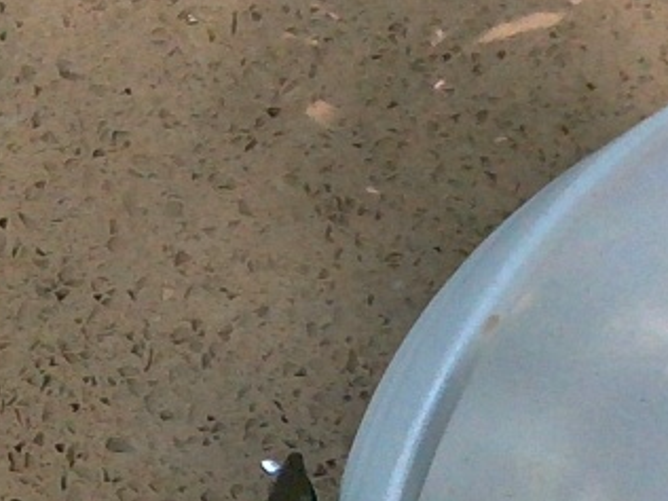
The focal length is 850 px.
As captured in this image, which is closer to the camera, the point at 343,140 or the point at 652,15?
the point at 343,140

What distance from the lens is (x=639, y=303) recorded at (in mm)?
132

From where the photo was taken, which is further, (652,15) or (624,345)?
(652,15)

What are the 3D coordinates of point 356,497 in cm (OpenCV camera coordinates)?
(0.2, 2.4, 8.1)

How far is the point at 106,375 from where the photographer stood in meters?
0.129

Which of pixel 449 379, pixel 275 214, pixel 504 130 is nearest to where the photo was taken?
pixel 449 379

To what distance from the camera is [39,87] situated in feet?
0.444

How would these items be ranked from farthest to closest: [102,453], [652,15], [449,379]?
[652,15]
[102,453]
[449,379]

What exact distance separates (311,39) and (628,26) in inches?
3.17

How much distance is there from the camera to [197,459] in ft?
0.432

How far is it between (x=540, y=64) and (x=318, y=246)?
0.069 metres

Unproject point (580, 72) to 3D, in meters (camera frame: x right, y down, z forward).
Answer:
(0.052, -0.038, 0.190)

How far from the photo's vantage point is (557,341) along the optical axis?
0.420 ft

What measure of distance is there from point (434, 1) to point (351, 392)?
83 millimetres

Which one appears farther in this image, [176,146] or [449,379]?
[176,146]

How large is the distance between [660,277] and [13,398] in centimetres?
9.8

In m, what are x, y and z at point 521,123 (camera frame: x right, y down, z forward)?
(0.038, -0.025, 0.179)

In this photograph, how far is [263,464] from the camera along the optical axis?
136 mm

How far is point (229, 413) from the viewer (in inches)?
5.35

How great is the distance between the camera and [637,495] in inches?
5.46

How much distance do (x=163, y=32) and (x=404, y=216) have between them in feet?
0.180

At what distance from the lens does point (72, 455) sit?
0.123m

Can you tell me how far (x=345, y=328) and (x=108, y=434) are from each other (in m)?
0.046
